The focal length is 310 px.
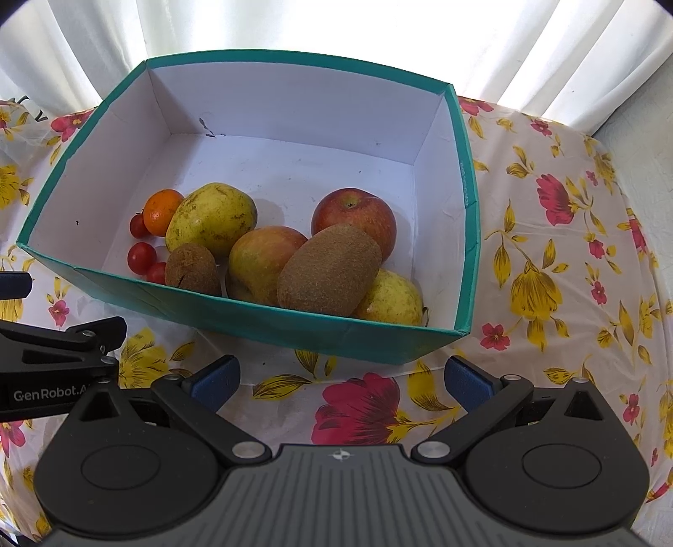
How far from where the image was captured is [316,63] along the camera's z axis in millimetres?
209

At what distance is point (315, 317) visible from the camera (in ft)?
0.421

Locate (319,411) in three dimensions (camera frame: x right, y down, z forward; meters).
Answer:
(-0.016, 0.092, 0.213)

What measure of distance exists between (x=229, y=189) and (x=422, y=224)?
0.522 feet

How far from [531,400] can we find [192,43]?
44.6cm

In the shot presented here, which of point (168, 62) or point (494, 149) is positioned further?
point (494, 149)

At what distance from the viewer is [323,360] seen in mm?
228

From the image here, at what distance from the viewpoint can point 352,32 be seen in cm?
28.9

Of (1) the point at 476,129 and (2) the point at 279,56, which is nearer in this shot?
(2) the point at 279,56

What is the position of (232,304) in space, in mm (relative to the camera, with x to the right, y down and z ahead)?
(-46, 9, 128)

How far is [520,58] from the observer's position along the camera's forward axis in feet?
0.929

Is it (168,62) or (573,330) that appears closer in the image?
(168,62)

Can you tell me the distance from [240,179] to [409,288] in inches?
7.57

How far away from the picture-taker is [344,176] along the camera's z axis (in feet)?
0.949

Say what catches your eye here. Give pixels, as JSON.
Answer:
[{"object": "teal box", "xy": [252, 319]}]

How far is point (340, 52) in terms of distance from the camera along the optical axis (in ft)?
1.046

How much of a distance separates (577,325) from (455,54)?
358mm

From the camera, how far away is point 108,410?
0.062 metres
